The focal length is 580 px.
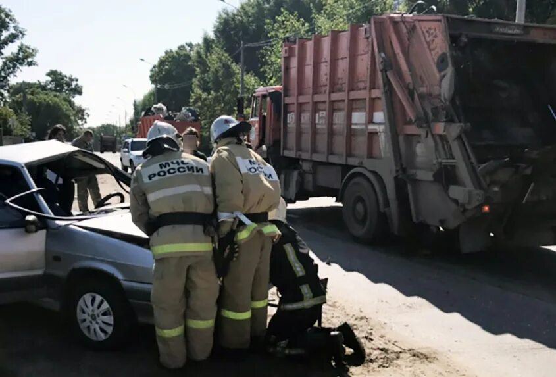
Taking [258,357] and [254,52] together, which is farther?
[254,52]

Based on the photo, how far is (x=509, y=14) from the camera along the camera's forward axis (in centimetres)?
1816

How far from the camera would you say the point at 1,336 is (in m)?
4.58

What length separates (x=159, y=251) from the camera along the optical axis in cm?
373

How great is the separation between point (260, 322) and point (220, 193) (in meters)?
1.06

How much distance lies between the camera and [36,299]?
448cm

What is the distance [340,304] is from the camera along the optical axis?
5.68m

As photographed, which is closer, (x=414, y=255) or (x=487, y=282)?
(x=487, y=282)

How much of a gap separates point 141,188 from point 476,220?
14.1 feet

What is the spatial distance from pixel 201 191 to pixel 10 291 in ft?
5.77

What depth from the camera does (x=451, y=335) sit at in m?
4.86

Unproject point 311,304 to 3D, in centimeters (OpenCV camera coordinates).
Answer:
(24, 84, 418)

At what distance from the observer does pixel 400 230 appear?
25.2 feet

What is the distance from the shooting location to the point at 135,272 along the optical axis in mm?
4086

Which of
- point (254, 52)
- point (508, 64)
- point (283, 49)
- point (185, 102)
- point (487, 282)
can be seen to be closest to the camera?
point (487, 282)

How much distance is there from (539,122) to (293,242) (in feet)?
15.9

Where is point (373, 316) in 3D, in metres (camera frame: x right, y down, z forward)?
(0.88, 1.18, 5.32)

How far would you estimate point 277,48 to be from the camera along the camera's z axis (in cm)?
3188

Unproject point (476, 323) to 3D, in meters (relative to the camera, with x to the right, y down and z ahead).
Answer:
(1.78, 1.21, 5.18)

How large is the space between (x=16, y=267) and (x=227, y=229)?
1.75 meters

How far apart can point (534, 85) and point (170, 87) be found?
61.7 metres

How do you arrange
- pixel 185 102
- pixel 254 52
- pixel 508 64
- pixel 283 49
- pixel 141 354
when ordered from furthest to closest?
pixel 185 102 > pixel 254 52 > pixel 283 49 > pixel 508 64 > pixel 141 354

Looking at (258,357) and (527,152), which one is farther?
(527,152)
